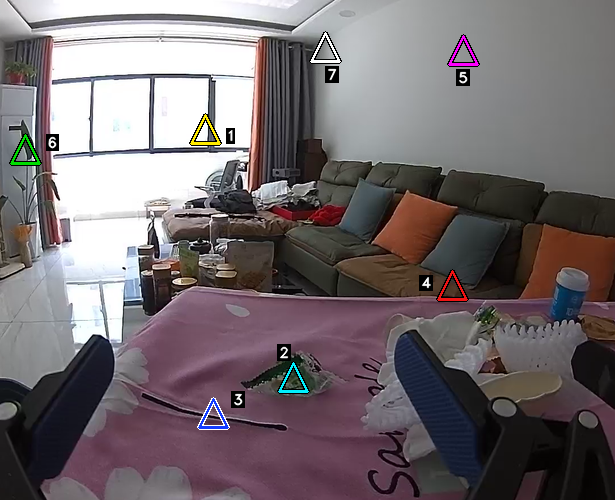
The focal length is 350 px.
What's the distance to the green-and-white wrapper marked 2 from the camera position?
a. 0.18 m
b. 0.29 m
b
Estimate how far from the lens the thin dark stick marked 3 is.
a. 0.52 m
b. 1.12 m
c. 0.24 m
c
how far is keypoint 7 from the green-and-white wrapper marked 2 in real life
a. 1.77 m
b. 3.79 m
b
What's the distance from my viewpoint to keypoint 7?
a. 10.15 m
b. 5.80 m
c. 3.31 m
c
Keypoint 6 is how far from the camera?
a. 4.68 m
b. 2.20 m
b
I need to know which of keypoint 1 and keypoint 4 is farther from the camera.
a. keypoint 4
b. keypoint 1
b
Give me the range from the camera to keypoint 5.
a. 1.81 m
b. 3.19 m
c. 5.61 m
a
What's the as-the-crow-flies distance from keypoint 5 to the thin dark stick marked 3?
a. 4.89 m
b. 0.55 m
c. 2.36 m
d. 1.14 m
c
